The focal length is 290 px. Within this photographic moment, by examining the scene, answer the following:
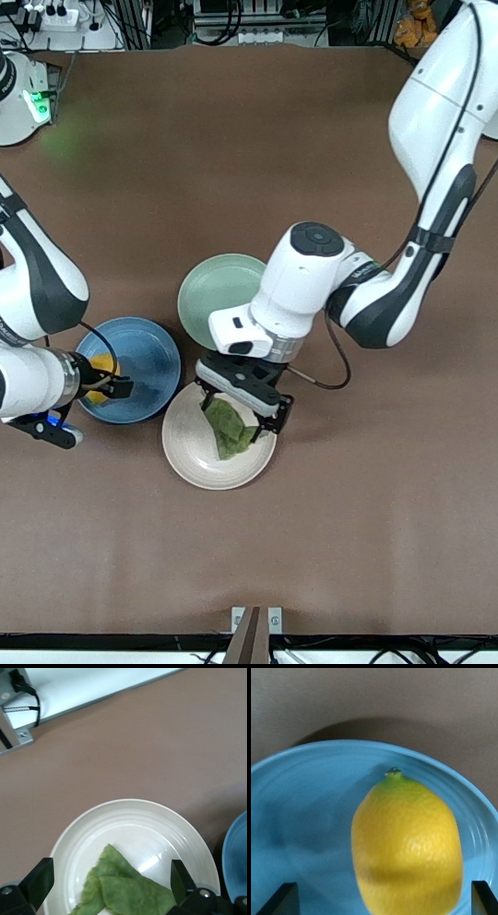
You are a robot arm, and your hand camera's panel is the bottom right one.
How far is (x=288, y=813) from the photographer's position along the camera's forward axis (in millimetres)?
204

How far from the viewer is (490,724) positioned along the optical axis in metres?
0.163

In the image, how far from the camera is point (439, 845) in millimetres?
146

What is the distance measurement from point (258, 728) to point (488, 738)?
0.139 metres

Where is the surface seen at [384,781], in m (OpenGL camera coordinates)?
(0.006, 0.006, -0.171)

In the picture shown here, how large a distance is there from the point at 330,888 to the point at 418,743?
0.130m

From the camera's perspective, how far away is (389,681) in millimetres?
160

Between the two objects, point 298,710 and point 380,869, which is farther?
point 298,710

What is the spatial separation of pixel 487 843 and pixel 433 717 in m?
0.086

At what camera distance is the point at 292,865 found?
0.222 metres

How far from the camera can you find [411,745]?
0.176 meters

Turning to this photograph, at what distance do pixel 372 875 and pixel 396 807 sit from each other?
36mm

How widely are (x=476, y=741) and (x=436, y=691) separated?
0.125ft

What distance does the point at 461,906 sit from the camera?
0.703 feet

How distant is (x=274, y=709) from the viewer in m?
0.177

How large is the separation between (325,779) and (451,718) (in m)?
0.084

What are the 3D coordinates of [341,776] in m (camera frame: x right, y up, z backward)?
(-0.019, 0.010, -0.179)

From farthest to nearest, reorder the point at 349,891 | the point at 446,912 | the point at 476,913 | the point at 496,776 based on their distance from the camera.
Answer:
the point at 349,891
the point at 496,776
the point at 446,912
the point at 476,913

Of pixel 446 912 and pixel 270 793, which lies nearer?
pixel 446 912

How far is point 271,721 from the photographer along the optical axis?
18.1 centimetres

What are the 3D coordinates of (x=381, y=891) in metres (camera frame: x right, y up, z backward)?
(0.004, -0.050, -0.148)

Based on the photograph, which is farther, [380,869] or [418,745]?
[418,745]

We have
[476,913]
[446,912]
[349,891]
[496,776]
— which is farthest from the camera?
[349,891]
